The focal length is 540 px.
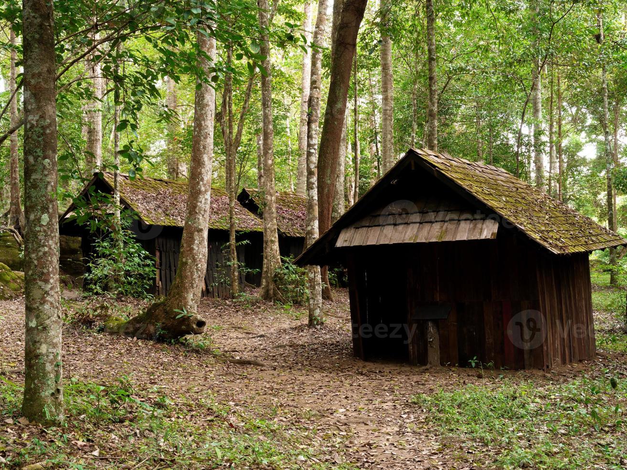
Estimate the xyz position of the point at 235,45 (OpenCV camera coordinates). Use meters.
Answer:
(-0.99, -2.40, 6.79)

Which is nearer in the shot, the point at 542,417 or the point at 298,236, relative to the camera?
the point at 542,417

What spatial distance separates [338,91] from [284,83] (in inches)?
611

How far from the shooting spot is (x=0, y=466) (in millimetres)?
4006

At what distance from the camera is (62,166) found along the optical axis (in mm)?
5034

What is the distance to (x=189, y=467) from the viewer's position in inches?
185

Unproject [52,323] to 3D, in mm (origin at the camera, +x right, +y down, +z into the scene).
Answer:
(-2289, 781, 4672)

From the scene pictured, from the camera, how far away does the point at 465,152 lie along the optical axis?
94.1 feet

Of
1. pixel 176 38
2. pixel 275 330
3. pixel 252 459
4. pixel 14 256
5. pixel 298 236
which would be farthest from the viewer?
pixel 298 236

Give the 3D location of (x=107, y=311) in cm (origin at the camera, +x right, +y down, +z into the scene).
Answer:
(-433, 162, 1121)

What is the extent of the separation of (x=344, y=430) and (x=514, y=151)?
2382 centimetres

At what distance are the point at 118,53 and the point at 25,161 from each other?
2.20 metres

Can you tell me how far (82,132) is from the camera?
22.7 m

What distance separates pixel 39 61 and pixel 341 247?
614 cm

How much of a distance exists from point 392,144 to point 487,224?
1037 centimetres

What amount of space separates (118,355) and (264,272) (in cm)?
881

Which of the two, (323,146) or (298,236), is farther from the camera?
(298,236)

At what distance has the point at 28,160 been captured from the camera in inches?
181

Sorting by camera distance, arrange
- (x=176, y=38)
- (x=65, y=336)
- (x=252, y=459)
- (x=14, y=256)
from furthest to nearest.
(x=14, y=256)
(x=65, y=336)
(x=176, y=38)
(x=252, y=459)

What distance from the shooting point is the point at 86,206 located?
5538 millimetres

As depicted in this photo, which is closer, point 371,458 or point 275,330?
point 371,458

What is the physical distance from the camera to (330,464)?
17.5 ft

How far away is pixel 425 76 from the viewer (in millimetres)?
17497
